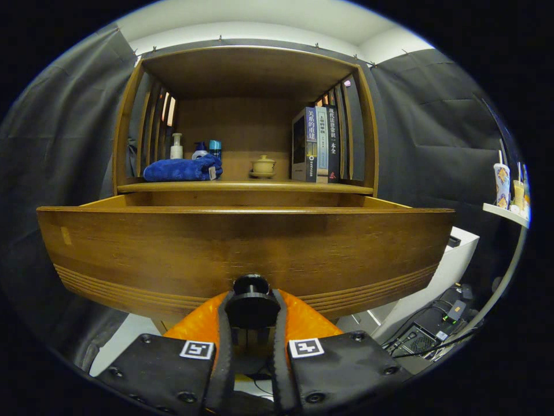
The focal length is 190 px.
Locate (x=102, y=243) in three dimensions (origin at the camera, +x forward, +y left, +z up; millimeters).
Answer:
(120, 164, -38)

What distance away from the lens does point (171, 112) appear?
576 millimetres

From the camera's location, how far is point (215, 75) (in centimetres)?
45.6

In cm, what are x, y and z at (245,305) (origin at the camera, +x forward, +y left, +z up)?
(10.2, 1.8, -6.9)

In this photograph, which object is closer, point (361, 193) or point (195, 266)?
point (195, 266)

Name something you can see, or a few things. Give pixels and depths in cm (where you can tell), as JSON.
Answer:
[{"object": "folded blue towel", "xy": [182, 170], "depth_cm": 41.2}, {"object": "small tan lidded ceramic cup", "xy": [263, 166], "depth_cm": 64.7}, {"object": "small round dark knob", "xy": [251, 300]}, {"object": "wide brown wooden drawer", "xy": [244, 249], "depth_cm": 14.4}, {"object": "white pump bottle", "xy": [176, 146], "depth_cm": 60.3}]

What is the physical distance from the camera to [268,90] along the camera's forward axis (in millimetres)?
609

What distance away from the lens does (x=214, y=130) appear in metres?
0.68

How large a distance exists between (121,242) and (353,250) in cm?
21.2

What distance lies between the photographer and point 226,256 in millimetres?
142

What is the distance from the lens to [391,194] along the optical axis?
4.593 feet

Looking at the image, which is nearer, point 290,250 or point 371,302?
point 290,250

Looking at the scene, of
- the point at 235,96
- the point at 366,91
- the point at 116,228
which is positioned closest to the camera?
the point at 116,228

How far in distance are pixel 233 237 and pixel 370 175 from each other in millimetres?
393

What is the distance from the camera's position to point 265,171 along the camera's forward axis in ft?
2.14

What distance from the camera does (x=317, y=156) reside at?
529 mm

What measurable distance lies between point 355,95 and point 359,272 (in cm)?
167.0

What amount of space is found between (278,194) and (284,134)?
0.44 metres
